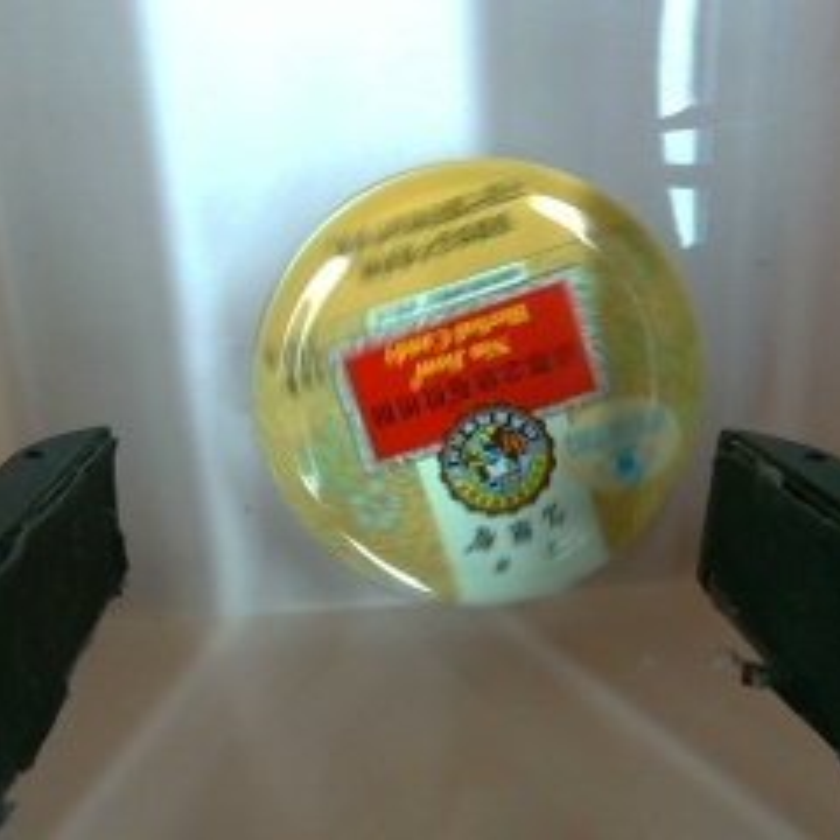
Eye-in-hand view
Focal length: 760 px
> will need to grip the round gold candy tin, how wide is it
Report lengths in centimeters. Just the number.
7.0
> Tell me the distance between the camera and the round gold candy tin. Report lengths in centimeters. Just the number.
11.7
